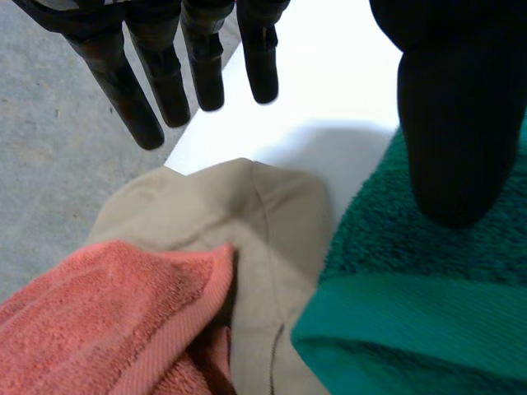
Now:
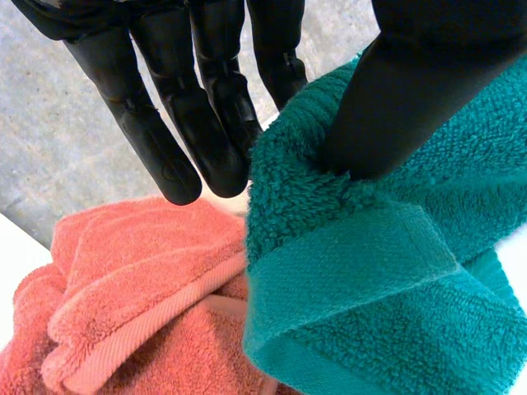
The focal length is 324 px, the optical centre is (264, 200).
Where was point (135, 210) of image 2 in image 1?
[41, 291]
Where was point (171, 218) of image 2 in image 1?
[82, 289]
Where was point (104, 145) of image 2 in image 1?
[22, 205]
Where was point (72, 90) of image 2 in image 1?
out of view
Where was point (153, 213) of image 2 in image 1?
[60, 289]
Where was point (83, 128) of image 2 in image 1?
out of view
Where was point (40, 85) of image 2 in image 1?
out of view
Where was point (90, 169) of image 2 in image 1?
[19, 238]
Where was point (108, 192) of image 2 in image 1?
[54, 255]
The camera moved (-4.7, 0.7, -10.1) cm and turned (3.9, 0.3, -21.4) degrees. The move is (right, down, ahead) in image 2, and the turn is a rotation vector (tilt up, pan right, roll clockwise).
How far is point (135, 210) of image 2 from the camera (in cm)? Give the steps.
In image 1: (41, 291)
Lens distortion: small
With the camera's turn undone = (41, 291) rotated by (-3.9, -0.3, 21.4) degrees = (13, 225)
Parallax in x = 13 − 135 = -122 px
Pixels from centre = 13 − 264 = -251 px
Depth = (focal length × move right − pixels from centre × move ahead) ÷ parallax = (324 × (-4.7) − (-251) × (-10.1)) ÷ (-122) = (-1522.8 − 2535.1) ÷ (-122) = -4057.9 ÷ (-122) = 33.3 cm
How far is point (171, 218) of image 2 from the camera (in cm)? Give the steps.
In image 1: (82, 289)
Lens distortion: small
With the camera's turn undone = (82, 289) rotated by (-3.9, -0.3, 21.4) degrees = (53, 238)
Parallax in x = 53 − 171 = -118 px
Pixels from centre = 53 − 264 = -211 px
Depth = (focal length × move right − pixels from centre × move ahead) ÷ parallax = (324 × (-4.7) − (-211) × (-10.1)) ÷ (-118) = (-1522.8 − 2131.1) ÷ (-118) = -3653.9 ÷ (-118) = 31.0 cm
